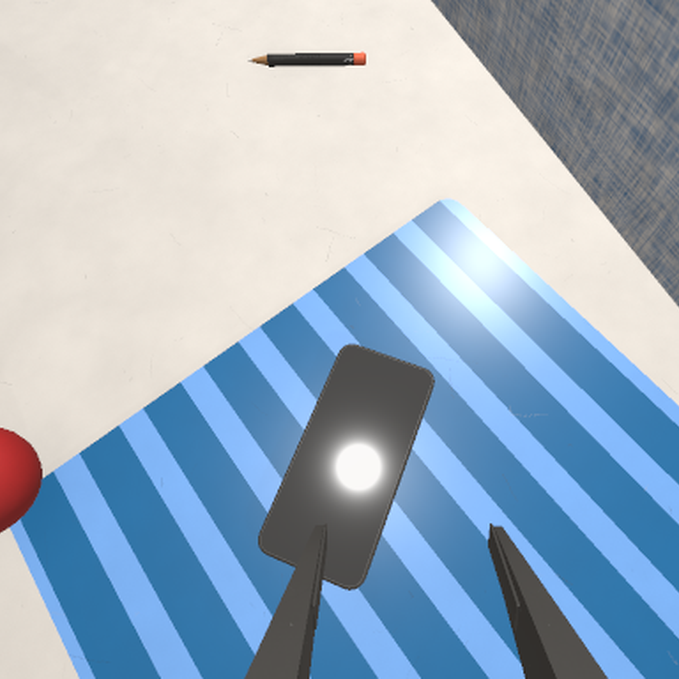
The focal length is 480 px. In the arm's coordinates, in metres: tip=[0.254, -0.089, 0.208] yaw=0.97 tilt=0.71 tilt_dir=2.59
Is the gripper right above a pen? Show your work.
Pen: at (310, 59)
Going straight down, the gripper lands at: (401, 534)
Error right in the picture ≈ -0.078 m
Error up in the picture ≈ 0.405 m
Picture right, in the arm's axes = (cos(yaw), sin(yaw)) = (cos(0.97), sin(0.97)) = (0.565, 0.825)
Picture up, in the arm's axes = (-sin(yaw), cos(yaw)) = (-0.825, 0.565)
Move = error right × picture right + error up × picture up = -0.078 × (0.565, 0.825) + 0.405 × (-0.825, 0.565) = (-0.378, 0.164) m
Target = tip + move = (0.254, -0.089) + (-0.378, 0.164) = (-0.124, 0.075) m
Distance to move = √((-0.378)² + 0.164²) = 0.412 m
Lined up (within 0.02 m)? 0.412 ≥ 0.02, so no
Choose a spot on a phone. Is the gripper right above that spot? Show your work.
Phone: at (349, 464)
Going straight down, the gripper lands at: (401, 534)
Error right in the picture ≈ -0.032 m
Error up in the picture ≈ 0.041 m
Picture right, in the arm's axes = (cos(yaw), sin(yaw)) = (cos(0.97), sin(0.97)) = (0.565, 0.825)
Picture up, in the arm's axes = (-sin(yaw), cos(yaw)) = (-0.825, 0.565)
Move = error right × picture right + error up × picture up = -0.032 × (0.565, 0.825) + 0.041 × (-0.825, 0.565) = (-0.052, -0.003) m
Target = tip + move = (0.254, -0.089) + (-0.052, -0.003) = (0.202, -0.092) m
Distance to move = √((-0.052)² + (-0.003)²) = 0.052 m
Lined up (within 0.02 m)? 0.052 ≥ 0.02, so no
